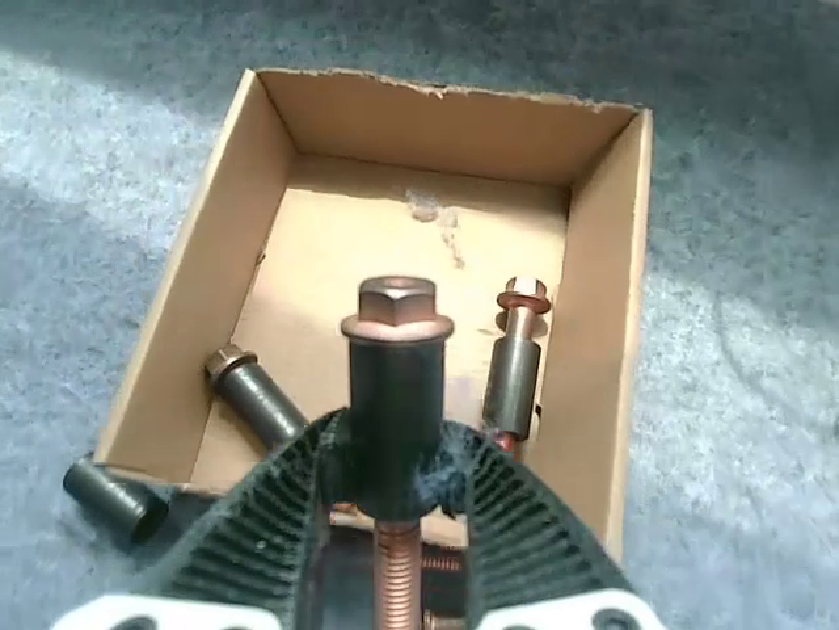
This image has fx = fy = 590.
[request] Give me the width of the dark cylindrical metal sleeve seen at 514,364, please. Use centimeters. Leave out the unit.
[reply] 1.7
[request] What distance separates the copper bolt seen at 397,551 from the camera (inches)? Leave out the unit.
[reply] 4.4
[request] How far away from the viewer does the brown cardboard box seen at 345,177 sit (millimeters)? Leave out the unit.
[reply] 264
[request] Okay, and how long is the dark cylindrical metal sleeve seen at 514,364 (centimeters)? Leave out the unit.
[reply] 3.4
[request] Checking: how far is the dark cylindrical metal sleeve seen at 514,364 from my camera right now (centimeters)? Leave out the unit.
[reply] 21.1
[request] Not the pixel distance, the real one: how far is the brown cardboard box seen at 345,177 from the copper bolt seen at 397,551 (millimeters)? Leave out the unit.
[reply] 189
